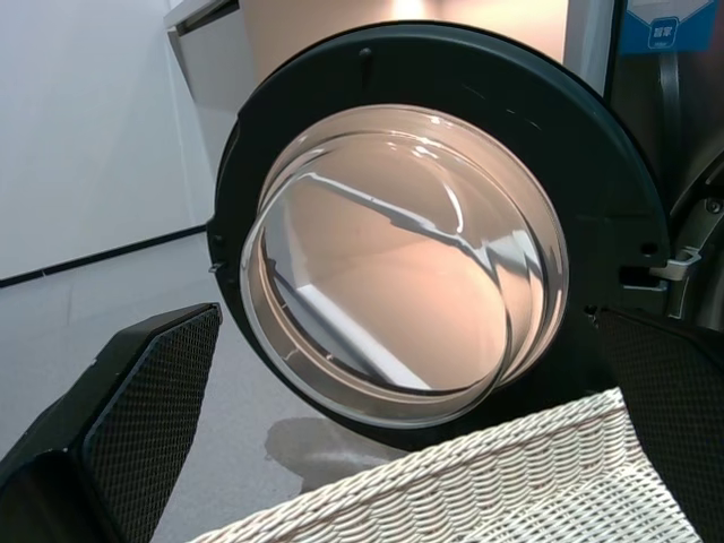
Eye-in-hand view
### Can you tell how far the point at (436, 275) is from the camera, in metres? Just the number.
0.344

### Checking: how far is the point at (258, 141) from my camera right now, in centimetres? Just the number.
37.7

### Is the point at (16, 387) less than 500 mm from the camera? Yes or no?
No

